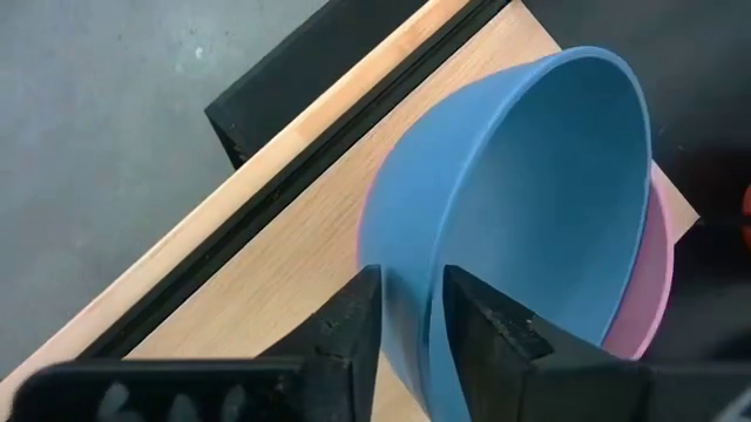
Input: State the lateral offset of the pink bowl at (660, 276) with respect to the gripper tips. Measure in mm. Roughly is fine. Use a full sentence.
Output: The left/right displacement of the pink bowl at (660, 276) relative to the tool tip is 125 mm to the right.
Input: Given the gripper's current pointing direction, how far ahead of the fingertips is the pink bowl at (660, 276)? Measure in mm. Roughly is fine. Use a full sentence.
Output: The approach depth from the fingertips to the pink bowl at (660, 276) is about 64 mm.
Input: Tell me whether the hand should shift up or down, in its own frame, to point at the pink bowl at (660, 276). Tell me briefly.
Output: Go down.
